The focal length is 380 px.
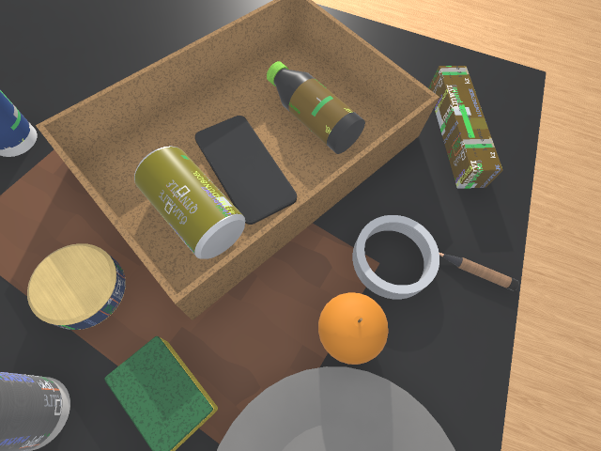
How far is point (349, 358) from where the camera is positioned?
0.350 metres

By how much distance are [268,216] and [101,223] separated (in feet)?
0.641

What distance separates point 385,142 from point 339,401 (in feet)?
0.925

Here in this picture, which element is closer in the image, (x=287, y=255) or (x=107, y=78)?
(x=287, y=255)

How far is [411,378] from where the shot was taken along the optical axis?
15.35 inches

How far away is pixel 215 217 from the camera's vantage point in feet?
1.242

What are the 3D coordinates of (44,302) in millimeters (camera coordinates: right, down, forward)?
(-250, 75, 367)

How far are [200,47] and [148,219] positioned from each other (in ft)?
0.747

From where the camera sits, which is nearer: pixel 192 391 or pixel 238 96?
pixel 192 391

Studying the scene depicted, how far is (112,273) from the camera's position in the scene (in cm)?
38.4

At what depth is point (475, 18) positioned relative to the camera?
5.184 feet

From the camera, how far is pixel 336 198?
0.458m

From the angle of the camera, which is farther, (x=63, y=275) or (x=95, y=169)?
(x=95, y=169)

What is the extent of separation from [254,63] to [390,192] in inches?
11.13

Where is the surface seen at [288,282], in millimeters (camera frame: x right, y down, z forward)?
(-13, 64, 425)

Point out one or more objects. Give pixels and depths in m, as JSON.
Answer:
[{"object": "box", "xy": [464, 129], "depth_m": 0.481}, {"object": "can", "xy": [76, 287], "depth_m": 0.375}, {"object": "bottle", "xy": [316, 107], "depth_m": 0.468}]

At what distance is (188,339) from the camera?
393 millimetres

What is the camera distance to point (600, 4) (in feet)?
5.473
